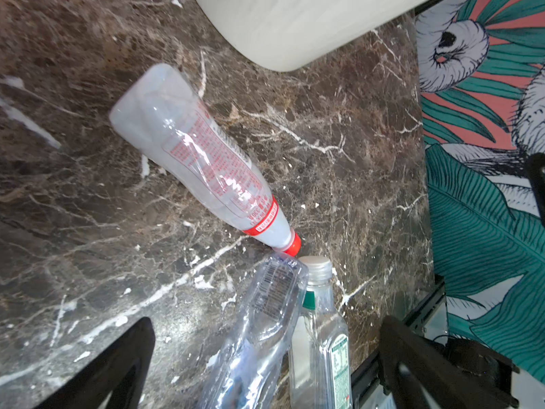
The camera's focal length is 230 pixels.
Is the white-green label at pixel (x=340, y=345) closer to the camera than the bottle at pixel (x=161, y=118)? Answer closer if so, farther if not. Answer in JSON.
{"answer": "farther"}

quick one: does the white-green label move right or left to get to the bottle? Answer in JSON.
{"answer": "left"}

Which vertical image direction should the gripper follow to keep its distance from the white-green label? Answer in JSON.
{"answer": "up"}

